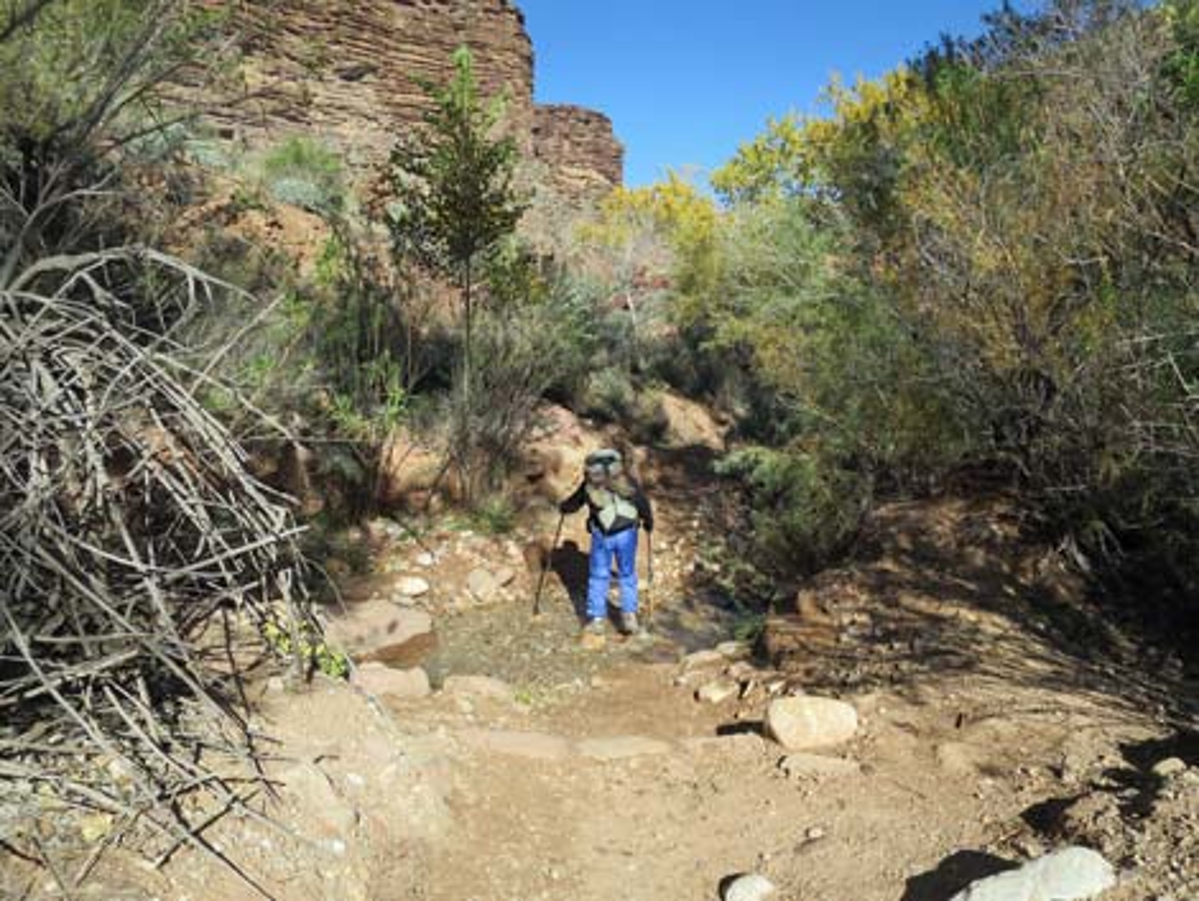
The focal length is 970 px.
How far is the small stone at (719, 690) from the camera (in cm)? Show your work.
Opposite edges: (694, 693), (739, 691)
Actual size ≈ 25.8 cm
Apparent size = √((739 - 694)² + (693 - 691)²) = 45 px
Distance = focal length · actual size / apparent size = 970 · 25.8 / 45 = 556.1 cm
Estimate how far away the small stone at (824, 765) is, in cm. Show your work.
Opposite edges: (778, 765), (859, 765)
Actual size ≈ 36.2 cm
Apparent size = 859 - 778 = 81 px
Distance = focal length · actual size / apparent size = 970 · 36.2 / 81 = 433.5 cm
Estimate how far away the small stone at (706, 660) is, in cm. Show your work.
Opposite edges: (680, 663), (726, 658)
Actual size ≈ 29.4 cm
Apparent size = √((726 - 680)² + (663 - 658)²) = 46 px
Distance = focal length · actual size / apparent size = 970 · 29.4 / 46 = 620.0 cm
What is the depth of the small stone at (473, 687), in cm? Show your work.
Opposite edges: (442, 683), (513, 692)
Actual size ≈ 39.9 cm
Apparent size = √((513 - 442)² + (692 - 683)²) = 72 px
Distance = focal length · actual size / apparent size = 970 · 39.9 / 72 = 537.5 cm
